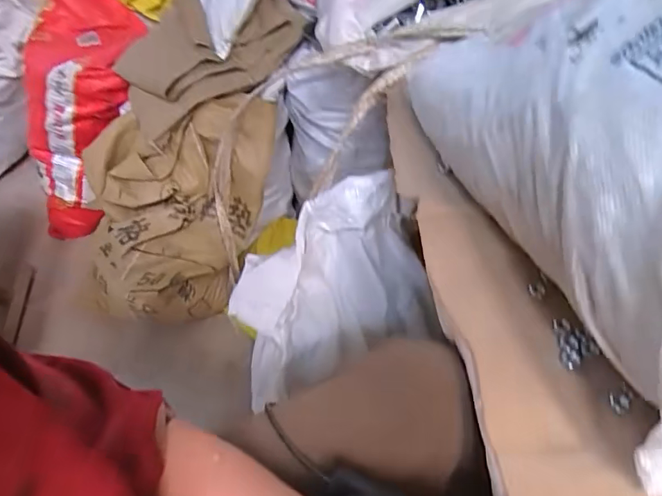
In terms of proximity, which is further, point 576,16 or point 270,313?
point 270,313

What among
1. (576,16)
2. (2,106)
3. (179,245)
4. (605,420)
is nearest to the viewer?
(605,420)

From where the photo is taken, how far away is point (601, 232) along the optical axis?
0.285 metres

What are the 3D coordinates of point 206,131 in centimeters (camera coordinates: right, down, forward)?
(-22.0, -20.6, 86.8)

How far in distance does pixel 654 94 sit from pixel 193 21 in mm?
837

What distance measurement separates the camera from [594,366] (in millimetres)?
357

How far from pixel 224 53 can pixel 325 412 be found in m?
0.733

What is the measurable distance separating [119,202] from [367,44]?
537 millimetres

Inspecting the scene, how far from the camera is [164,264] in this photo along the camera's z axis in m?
0.910

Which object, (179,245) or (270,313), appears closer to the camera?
(270,313)

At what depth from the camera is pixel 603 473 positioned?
0.300 metres

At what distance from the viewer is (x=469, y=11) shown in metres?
0.721

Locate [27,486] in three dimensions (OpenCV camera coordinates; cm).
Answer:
(-12.0, 9.4, 19.4)

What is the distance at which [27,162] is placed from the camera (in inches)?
49.69

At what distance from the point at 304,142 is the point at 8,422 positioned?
82.5 cm

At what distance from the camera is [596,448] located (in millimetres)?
311

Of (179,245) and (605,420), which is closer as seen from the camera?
(605,420)

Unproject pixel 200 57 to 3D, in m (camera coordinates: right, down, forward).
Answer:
(-0.240, -0.351, 0.906)

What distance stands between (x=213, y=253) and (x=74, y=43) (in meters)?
0.509

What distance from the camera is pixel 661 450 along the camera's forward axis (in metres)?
0.264

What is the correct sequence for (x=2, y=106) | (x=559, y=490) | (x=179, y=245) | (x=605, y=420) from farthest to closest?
1. (x=2, y=106)
2. (x=179, y=245)
3. (x=605, y=420)
4. (x=559, y=490)

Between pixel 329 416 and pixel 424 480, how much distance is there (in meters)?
0.084

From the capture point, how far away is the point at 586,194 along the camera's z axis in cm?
29.2
